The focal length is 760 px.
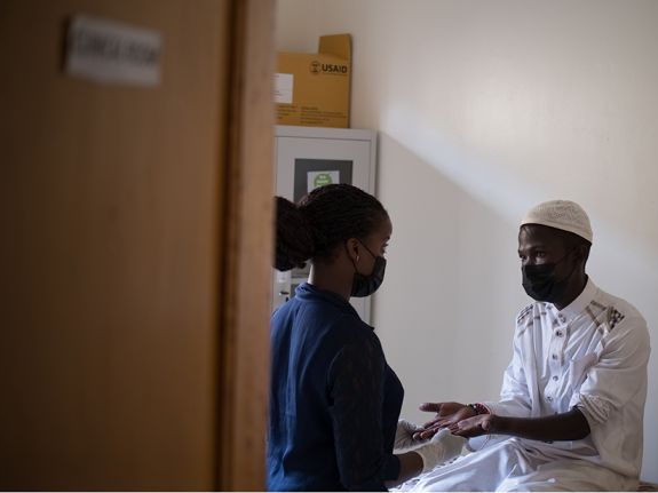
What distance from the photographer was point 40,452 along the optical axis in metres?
0.88

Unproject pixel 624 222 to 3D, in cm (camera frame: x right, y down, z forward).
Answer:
(111, -9, 286)

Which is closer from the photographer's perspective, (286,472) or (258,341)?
(258,341)

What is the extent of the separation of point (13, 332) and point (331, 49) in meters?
3.95

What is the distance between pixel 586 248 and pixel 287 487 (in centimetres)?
132

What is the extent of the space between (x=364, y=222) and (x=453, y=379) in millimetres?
2001

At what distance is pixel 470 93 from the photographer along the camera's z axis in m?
3.70

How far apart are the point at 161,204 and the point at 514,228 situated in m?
2.67

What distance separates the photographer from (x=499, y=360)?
137 inches

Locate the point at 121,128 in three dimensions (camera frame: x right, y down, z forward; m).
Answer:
(-0.25, -0.14, 0.92)

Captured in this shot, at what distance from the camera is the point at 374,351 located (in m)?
1.74

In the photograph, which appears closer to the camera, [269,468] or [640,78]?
[269,468]

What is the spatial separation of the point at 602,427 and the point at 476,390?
1311mm

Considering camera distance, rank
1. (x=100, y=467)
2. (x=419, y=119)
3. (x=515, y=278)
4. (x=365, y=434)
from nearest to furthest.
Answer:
(x=100, y=467), (x=365, y=434), (x=515, y=278), (x=419, y=119)

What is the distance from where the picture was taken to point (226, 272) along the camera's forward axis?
3.37ft

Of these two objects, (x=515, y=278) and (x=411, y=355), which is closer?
(x=515, y=278)

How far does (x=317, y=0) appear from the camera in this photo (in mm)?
4728

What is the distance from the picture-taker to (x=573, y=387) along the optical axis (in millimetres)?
2436

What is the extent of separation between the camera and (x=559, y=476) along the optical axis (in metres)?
2.29

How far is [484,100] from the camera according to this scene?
3611 millimetres

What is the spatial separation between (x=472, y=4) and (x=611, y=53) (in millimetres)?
962

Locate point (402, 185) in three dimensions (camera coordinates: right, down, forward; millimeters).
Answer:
(400, -331, 4158)

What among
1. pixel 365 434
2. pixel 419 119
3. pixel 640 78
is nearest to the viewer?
pixel 365 434
